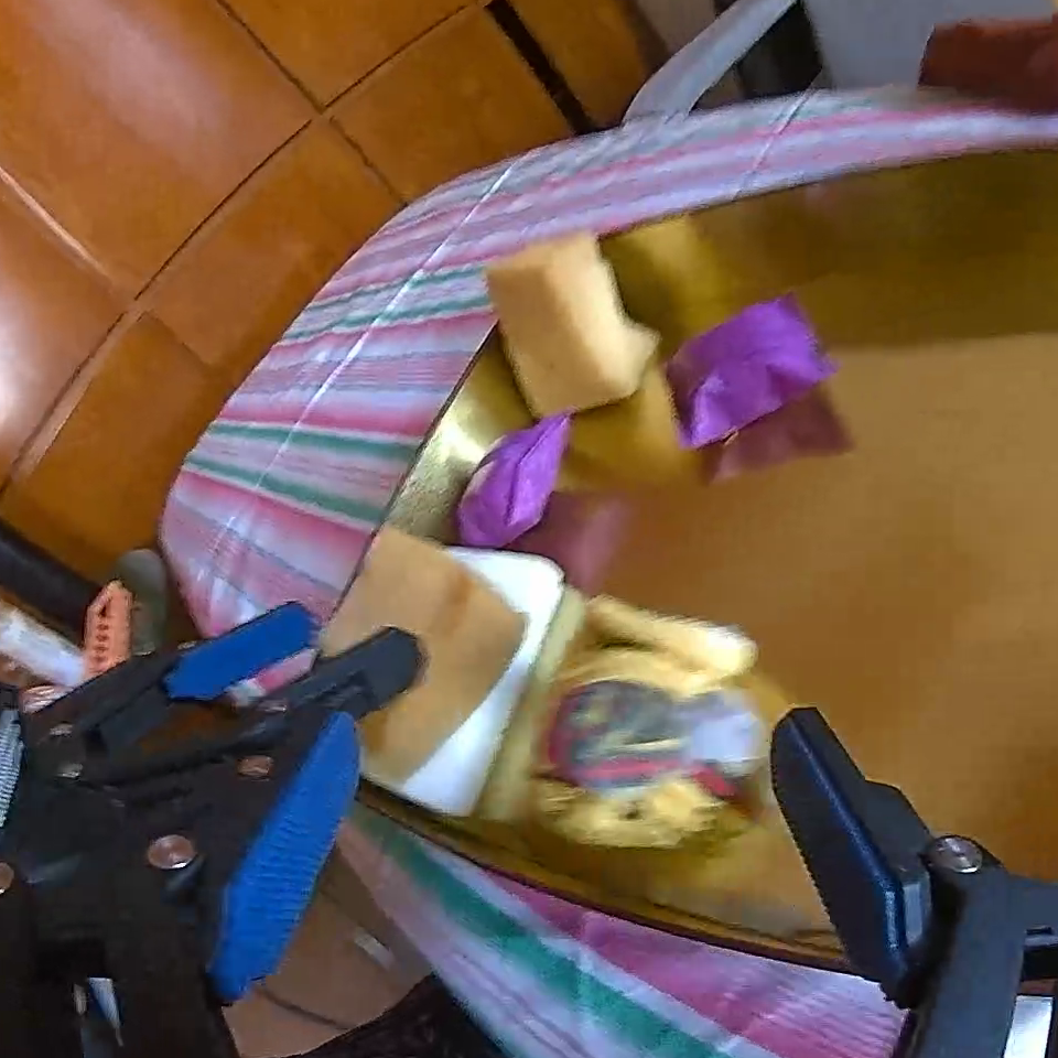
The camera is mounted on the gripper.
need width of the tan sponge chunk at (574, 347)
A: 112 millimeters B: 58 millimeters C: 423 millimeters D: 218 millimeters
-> B
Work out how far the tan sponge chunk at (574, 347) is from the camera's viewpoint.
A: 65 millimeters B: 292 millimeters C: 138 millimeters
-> B
